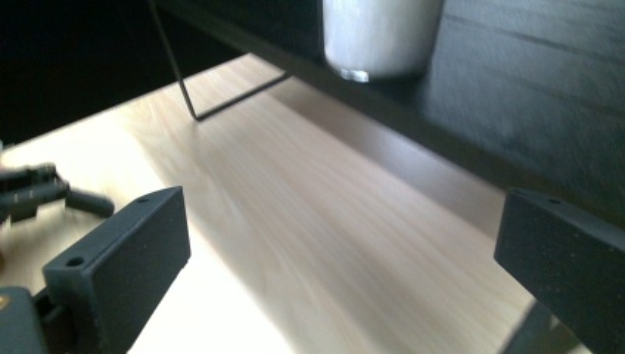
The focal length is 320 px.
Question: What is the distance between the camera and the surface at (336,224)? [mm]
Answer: 346 millimeters

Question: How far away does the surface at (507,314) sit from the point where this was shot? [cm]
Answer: 27 centimeters

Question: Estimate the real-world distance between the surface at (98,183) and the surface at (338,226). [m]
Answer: 0.31 meters

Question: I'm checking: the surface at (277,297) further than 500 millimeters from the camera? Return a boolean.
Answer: false

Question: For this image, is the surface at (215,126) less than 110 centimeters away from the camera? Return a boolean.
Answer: true

